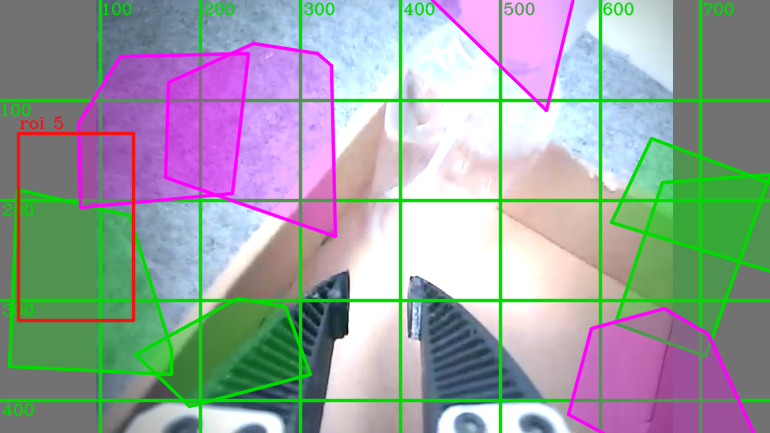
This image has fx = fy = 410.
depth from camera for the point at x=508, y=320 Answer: 16.3 centimetres.
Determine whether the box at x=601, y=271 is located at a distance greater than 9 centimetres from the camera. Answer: Yes.
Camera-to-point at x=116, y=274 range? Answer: 14.8 centimetres.
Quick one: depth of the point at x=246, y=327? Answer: 13.6 centimetres.
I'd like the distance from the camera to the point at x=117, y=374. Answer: 13.5 centimetres.
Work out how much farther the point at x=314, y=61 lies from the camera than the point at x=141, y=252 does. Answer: 4.8 centimetres.
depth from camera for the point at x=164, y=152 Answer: 17.0 centimetres.
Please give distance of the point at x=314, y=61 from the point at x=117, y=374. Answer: 15.4 centimetres.
